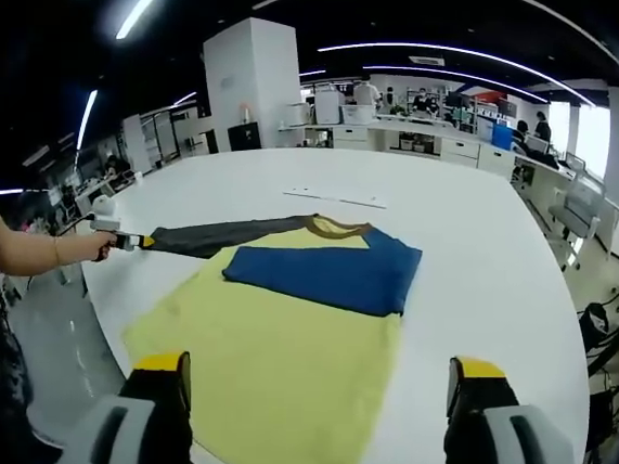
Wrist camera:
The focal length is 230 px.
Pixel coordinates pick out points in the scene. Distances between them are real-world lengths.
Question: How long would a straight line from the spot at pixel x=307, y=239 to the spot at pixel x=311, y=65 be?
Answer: About 640 cm, straight-line.

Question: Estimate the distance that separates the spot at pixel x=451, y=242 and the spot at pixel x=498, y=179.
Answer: 66 cm or so.

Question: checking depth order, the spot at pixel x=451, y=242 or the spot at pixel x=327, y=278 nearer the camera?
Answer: Going with the spot at pixel x=327, y=278.

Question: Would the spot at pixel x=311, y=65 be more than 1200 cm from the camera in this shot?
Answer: Nope.

